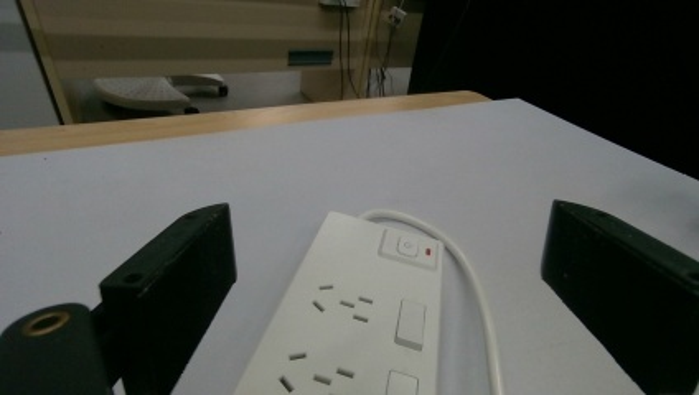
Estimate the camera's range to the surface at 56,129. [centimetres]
About 37.5 cm.

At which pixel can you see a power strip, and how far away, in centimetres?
363,321, 18.6 cm

